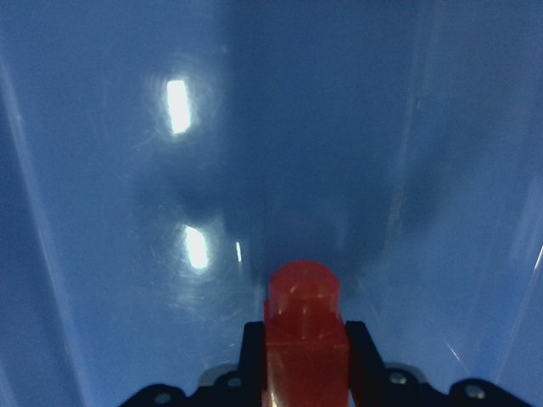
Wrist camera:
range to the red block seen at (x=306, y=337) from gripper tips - 2.5 cm
